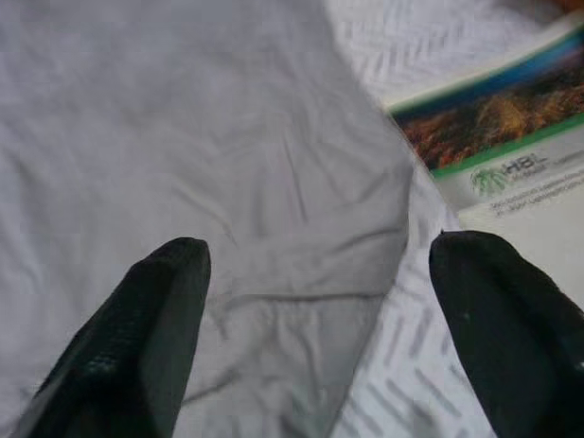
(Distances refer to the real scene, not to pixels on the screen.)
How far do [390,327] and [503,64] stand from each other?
0.269 metres

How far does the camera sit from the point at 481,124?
321mm

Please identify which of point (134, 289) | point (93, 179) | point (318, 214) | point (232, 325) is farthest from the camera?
point (93, 179)

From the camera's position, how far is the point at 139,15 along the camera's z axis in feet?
1.639

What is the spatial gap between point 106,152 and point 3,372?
0.666 ft

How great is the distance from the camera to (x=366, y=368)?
0.242 metres

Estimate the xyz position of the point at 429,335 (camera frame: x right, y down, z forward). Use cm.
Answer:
(8.8, 7.5, 24.6)

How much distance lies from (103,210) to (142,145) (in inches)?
2.94

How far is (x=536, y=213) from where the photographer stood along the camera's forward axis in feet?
0.896

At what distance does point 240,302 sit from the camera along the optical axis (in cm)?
23.4

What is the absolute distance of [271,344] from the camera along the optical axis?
8.72 inches

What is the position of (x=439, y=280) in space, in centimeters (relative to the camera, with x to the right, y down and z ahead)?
(3.8, 1.6, 9.9)

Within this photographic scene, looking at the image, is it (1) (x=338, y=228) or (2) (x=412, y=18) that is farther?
(2) (x=412, y=18)

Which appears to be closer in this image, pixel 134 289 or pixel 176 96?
pixel 134 289

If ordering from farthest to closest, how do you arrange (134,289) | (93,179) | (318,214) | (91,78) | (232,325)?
(91,78)
(93,179)
(318,214)
(232,325)
(134,289)

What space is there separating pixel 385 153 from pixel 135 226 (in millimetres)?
212

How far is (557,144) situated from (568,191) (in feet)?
0.146

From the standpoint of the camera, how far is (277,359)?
0.219m

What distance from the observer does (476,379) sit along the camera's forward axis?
81 mm

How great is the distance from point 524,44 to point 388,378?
330 millimetres

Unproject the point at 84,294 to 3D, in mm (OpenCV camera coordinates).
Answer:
(-156, 57, 289)

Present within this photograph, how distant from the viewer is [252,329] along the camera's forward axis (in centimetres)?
22.4

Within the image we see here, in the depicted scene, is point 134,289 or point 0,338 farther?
point 0,338
